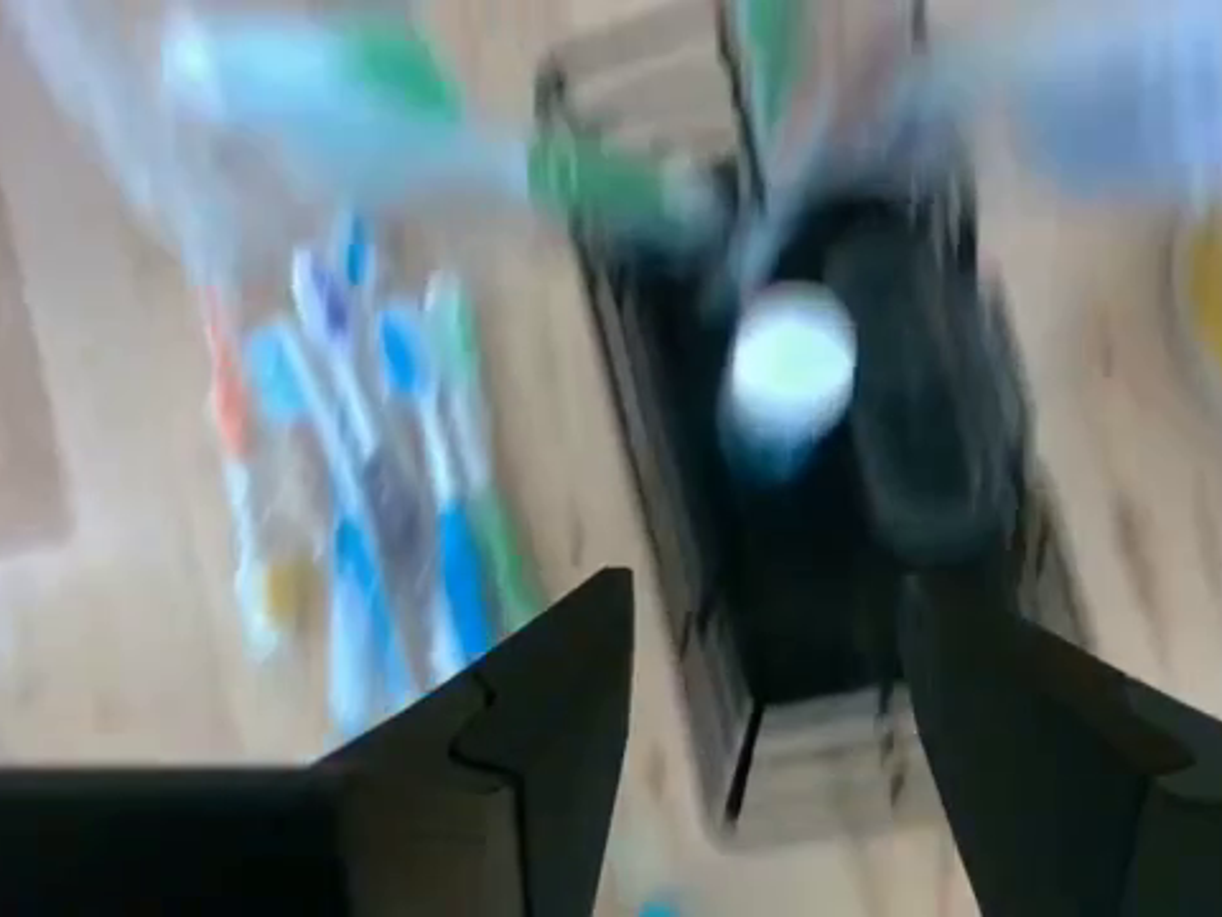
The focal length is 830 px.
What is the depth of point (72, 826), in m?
0.036
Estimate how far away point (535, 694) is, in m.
0.070
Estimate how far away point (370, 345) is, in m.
0.250
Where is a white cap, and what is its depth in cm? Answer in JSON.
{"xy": [787, 385], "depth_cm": 15.2}
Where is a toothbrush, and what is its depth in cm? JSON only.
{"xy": [449, 332], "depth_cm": 25.1}
